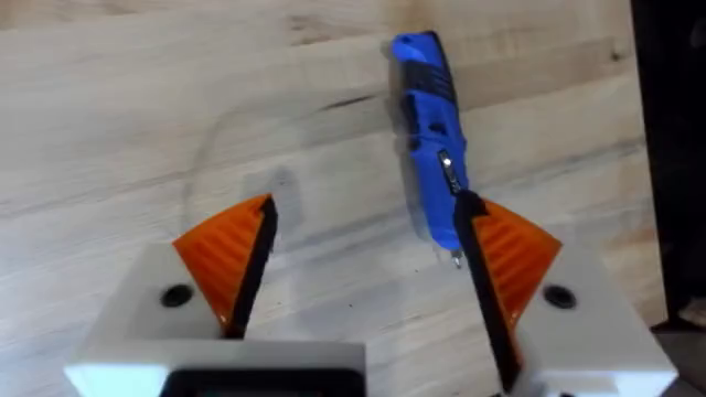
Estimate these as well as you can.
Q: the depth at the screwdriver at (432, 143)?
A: 368 millimeters.
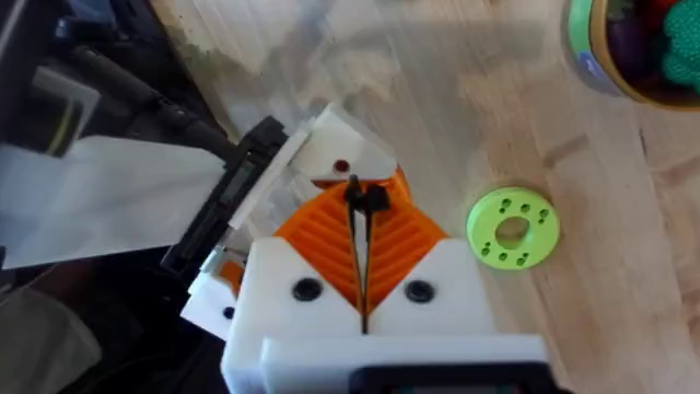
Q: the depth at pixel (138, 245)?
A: 201 millimeters.
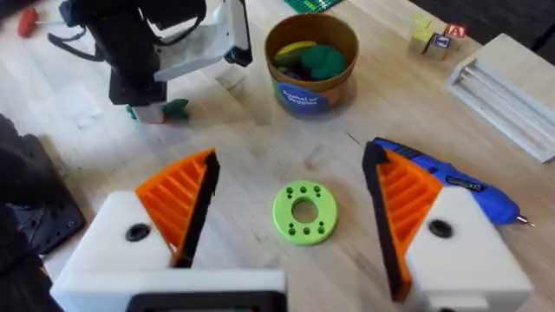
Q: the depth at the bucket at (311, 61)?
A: 459 millimeters.
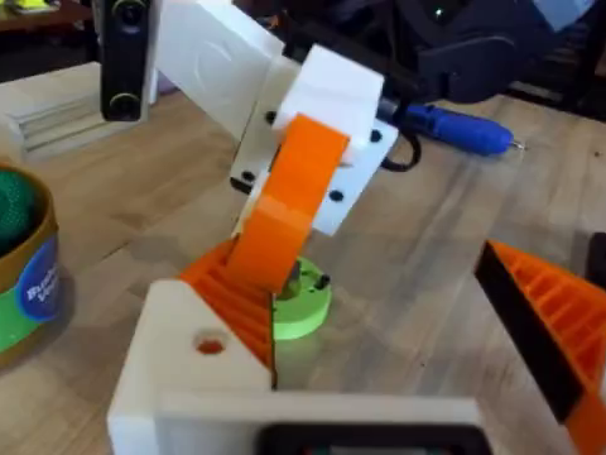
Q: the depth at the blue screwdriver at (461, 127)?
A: 659 millimeters.
